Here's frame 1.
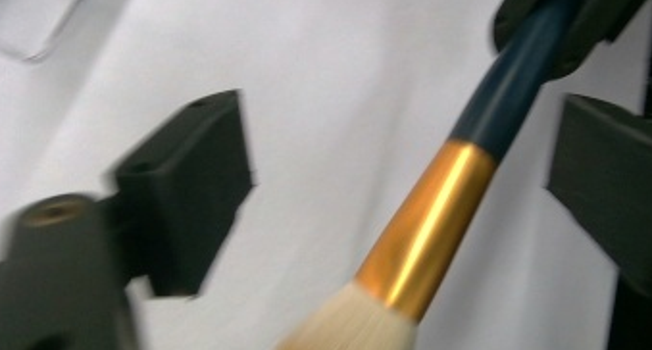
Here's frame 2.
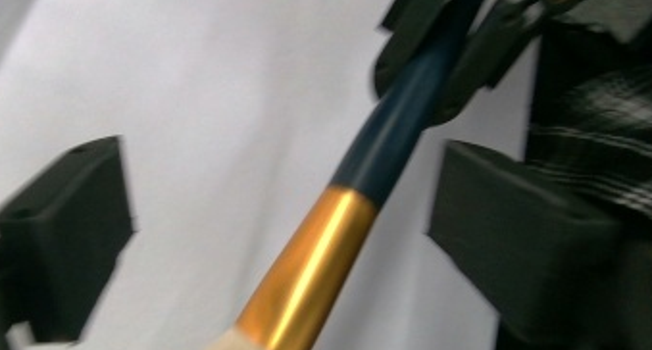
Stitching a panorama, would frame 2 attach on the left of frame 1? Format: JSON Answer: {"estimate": "no"}
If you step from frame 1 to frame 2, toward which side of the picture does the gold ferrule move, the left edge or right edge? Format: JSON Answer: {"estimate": "left edge"}
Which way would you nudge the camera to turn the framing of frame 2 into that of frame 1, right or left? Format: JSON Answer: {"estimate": "left"}
